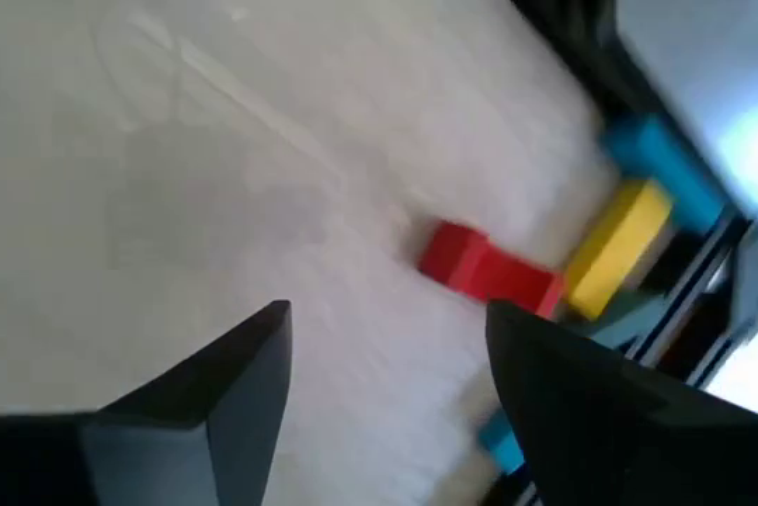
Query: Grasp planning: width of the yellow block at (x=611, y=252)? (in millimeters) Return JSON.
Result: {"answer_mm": 31}
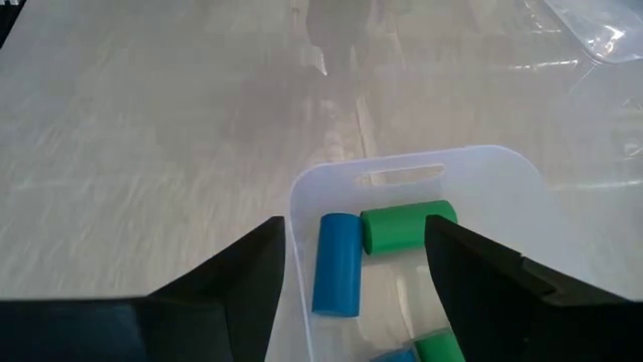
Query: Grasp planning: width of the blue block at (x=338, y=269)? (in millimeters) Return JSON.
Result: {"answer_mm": 27}
